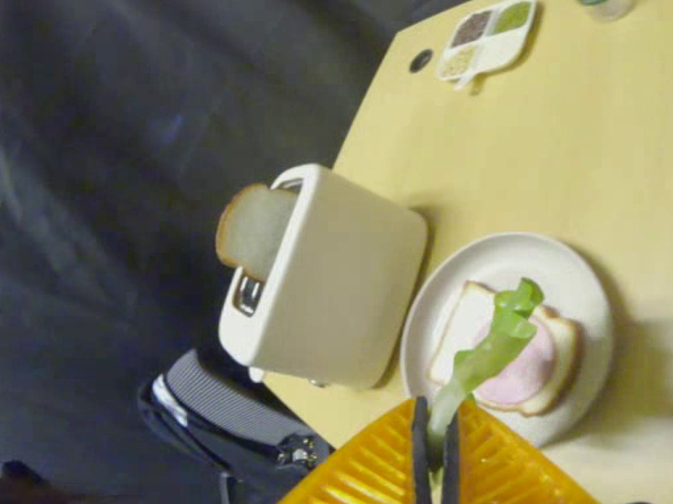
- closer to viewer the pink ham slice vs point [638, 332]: point [638, 332]
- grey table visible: false
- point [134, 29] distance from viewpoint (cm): 71
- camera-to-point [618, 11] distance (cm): 34
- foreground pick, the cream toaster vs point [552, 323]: point [552, 323]
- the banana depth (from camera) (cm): no banana visible
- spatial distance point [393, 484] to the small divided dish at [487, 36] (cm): 62
